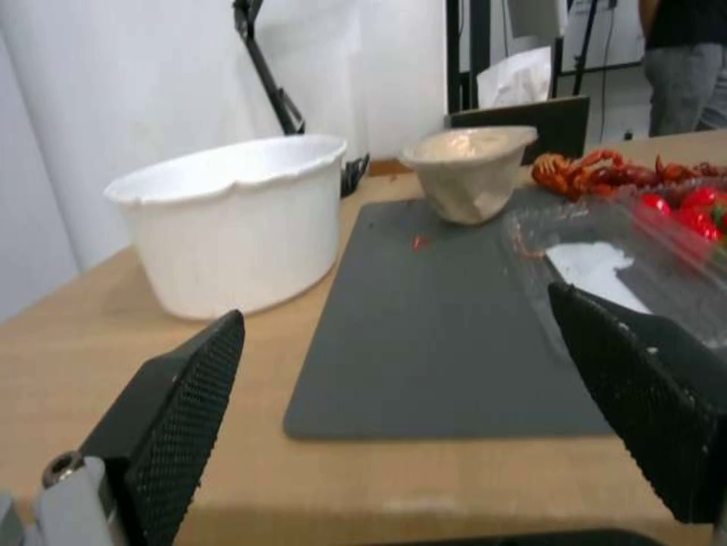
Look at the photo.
### Check which of point (388, 82) and the beige bowl @ (469, 171) is farther from the camera. Answer in JSON.
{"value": "point (388, 82)"}

### What is the distance between point (271, 409) and point (669, 67), measured point to point? Measure in cm. Answer in JSON.
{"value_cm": 204.1}

### Locate any tray with one point. Answer in JSON.
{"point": [629, 250]}

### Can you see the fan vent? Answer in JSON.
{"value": false}

### Please report the distance between the lens and the white bowl @ (235, 219). Measure in cm. Answer in JSON.
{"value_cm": 28.4}

